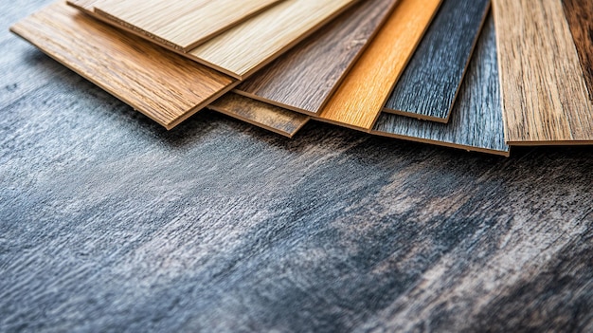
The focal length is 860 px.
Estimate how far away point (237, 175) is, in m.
0.544
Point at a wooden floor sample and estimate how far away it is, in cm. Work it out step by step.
Location: (466, 109)
Opposite edges: (421, 141), (497, 78)
Apparent size = √((497 − 421)² + (141 − 78)²) = 99 px
Actual size ≈ 6.5 cm
Depth = focal length × actual size ÷ apparent size = 860 × 6.5 ÷ 99 = 56.5 cm
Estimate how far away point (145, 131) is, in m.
0.578
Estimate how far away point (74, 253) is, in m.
0.502
